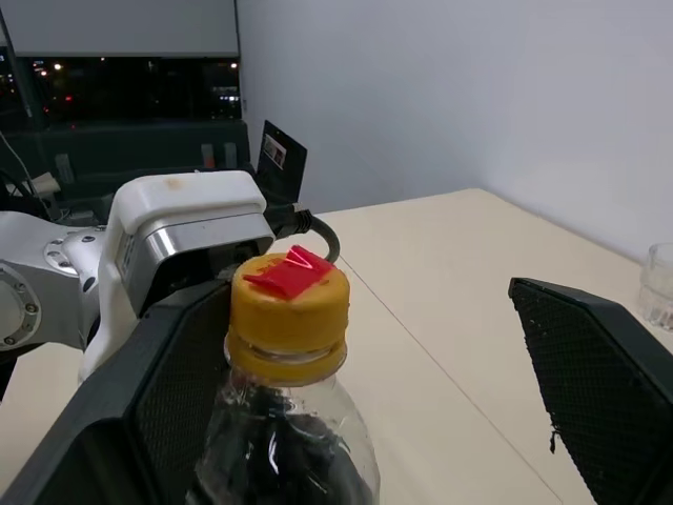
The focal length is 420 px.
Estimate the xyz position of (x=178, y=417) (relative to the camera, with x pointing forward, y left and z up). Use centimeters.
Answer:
(6.9, 2.5, -2.7)

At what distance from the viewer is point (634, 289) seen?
53.7 cm

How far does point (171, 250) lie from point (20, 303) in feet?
0.442

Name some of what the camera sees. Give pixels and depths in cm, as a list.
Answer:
- cap (289, 297): 8.9 cm

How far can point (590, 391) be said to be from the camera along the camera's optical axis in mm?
73

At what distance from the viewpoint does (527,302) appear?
0.097m

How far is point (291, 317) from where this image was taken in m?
0.088

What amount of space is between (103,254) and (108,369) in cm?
9.3

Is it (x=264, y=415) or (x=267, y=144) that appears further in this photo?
(x=267, y=144)

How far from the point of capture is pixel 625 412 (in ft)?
0.213

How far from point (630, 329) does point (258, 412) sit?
0.264 ft

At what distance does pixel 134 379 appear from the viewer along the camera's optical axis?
61mm

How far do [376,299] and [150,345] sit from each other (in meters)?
0.456

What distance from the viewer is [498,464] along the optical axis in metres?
0.321

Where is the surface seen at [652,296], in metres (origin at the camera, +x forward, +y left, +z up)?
(0.470, -0.360, -0.049)

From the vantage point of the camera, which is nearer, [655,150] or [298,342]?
[298,342]

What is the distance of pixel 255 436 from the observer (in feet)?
0.343

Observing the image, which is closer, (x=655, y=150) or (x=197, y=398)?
(x=197, y=398)
